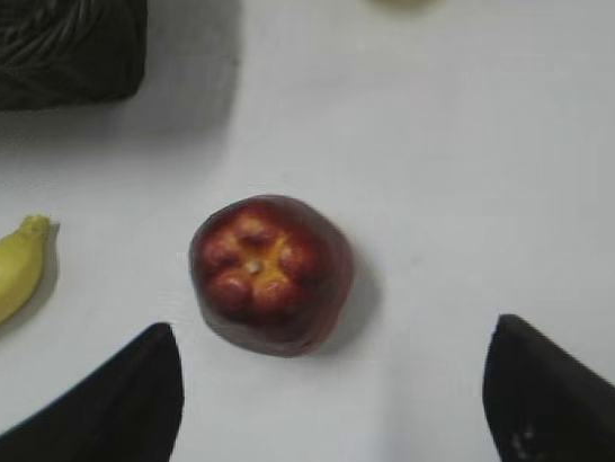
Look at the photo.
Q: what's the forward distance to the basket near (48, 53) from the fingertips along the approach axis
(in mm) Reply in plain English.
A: Around 125 mm to go.
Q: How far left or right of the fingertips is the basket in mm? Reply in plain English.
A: 105 mm to the left or so.
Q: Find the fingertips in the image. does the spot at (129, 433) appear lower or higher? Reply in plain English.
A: The spot at (129, 433) is lower in the image.
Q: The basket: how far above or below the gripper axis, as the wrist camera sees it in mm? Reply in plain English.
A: Estimate: 54 mm up.
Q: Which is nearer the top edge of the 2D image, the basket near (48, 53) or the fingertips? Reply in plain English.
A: The basket near (48, 53) is closer to the top edge than the fingertips.
